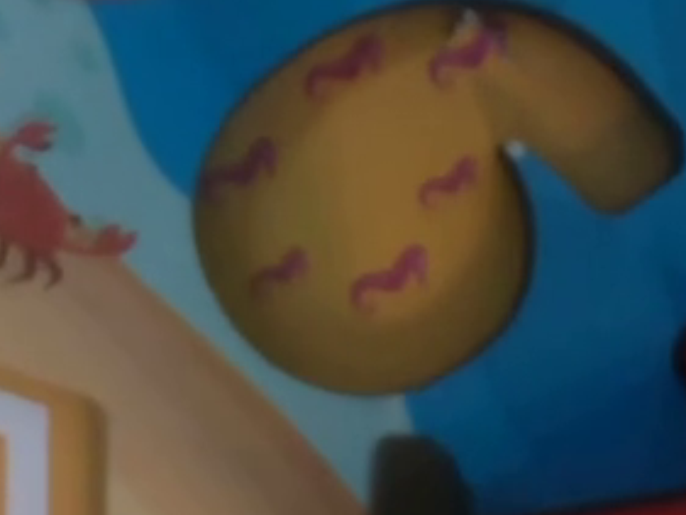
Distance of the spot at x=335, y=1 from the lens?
The spot at x=335, y=1 has a depth from the camera of 132 millimetres.
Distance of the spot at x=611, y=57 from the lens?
The spot at x=611, y=57 has a depth from the camera of 134 millimetres.
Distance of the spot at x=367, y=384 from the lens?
The spot at x=367, y=384 has a depth from the camera of 131 millimetres.
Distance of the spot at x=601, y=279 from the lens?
The spot at x=601, y=279 has a depth from the camera of 133 millimetres.
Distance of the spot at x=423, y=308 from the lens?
The spot at x=423, y=308 has a depth from the camera of 131 millimetres.
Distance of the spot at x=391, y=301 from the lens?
The spot at x=391, y=301 has a depth from the camera of 131 millimetres.
